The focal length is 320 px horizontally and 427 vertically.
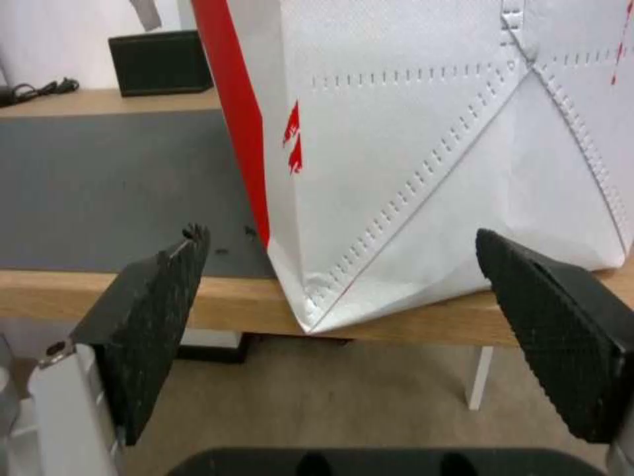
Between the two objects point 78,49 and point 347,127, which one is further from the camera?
point 78,49

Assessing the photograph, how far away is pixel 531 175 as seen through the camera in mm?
195

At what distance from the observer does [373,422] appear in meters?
1.007

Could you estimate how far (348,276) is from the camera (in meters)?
0.190

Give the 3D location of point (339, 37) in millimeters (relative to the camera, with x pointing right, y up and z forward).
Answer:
(10, 72, 152)

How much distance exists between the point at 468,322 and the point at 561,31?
0.442 ft

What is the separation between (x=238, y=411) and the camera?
1061mm

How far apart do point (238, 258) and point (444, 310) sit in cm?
15.4

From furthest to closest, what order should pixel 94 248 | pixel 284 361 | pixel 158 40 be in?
pixel 284 361, pixel 158 40, pixel 94 248

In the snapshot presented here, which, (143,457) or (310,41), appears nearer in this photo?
(310,41)

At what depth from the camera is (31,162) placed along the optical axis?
439mm

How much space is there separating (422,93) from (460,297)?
0.345 feet

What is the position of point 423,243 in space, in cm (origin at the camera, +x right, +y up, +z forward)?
(6.3, -0.2, 19.0)

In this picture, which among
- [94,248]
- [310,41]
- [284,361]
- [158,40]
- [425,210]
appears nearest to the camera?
[310,41]

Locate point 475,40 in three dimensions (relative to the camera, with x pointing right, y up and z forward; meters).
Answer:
(0.080, 0.076, 0.161)

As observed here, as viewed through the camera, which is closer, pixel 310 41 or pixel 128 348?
pixel 128 348

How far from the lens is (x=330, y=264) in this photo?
189 millimetres

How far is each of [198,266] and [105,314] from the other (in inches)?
1.59

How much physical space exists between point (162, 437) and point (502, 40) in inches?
46.71

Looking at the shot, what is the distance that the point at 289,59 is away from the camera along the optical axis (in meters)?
0.155

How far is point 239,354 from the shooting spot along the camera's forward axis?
47.01 inches

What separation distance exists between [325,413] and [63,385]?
41.45 inches

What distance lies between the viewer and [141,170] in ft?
1.300
